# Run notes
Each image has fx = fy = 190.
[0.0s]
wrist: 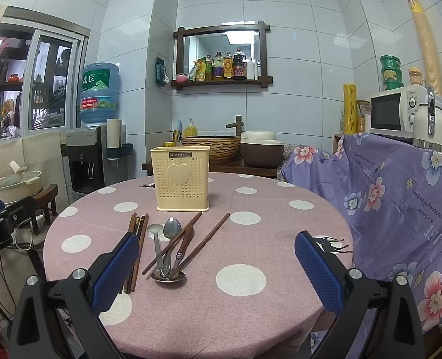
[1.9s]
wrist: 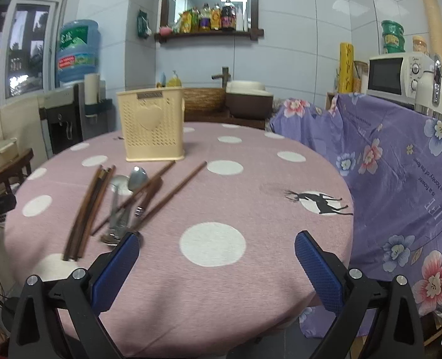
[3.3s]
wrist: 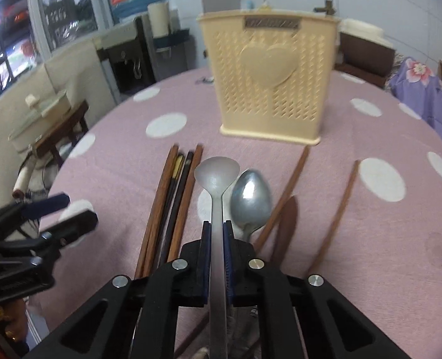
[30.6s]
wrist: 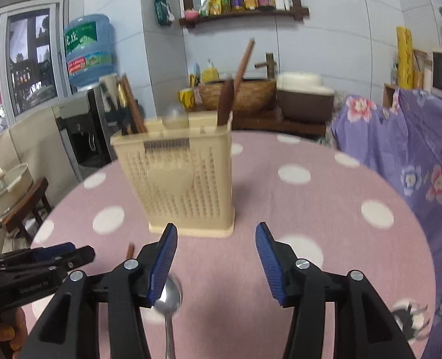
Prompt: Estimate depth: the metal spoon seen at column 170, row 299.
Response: 17.5 centimeters.

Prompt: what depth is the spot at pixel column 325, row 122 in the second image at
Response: 82.8 centimeters.

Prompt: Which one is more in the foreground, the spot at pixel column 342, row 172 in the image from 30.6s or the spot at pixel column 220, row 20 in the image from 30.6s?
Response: The spot at pixel column 342, row 172 in the image from 30.6s.

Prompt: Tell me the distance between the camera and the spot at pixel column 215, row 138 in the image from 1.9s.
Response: 56.7 centimeters.

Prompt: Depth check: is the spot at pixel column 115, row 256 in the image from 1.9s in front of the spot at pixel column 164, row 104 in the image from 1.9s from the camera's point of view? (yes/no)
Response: Yes.

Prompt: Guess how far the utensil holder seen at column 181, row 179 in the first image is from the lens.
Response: 45.0 centimeters.

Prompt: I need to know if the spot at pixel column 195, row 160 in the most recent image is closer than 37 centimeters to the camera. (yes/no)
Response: Yes.

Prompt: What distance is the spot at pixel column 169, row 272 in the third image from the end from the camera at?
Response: 16.4 centimeters.

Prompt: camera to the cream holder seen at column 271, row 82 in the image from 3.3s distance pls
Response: 18.0 centimeters.

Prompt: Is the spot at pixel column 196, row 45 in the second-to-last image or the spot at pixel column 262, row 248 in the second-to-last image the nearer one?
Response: The spot at pixel column 262, row 248 in the second-to-last image.

